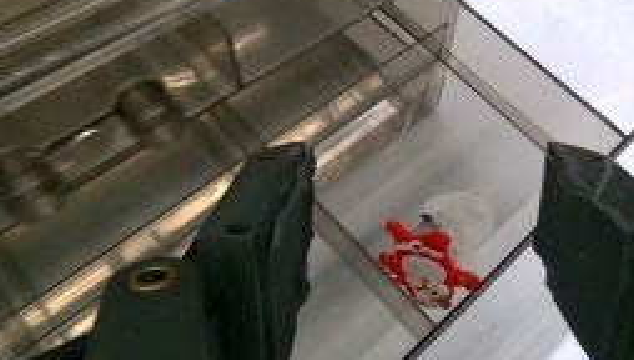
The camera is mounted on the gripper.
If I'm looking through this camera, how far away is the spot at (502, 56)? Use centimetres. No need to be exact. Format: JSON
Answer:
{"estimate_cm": 15}
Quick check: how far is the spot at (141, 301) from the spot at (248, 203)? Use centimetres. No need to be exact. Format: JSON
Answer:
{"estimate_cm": 2}
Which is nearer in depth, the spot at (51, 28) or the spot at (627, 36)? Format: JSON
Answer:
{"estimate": "spot at (51, 28)"}
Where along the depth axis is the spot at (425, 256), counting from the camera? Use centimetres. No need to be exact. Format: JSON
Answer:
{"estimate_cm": 13}
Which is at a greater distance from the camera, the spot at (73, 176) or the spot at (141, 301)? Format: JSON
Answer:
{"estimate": "spot at (73, 176)"}
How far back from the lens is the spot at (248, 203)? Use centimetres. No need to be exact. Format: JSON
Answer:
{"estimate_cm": 9}
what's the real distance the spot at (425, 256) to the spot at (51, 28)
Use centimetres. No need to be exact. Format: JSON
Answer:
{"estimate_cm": 9}
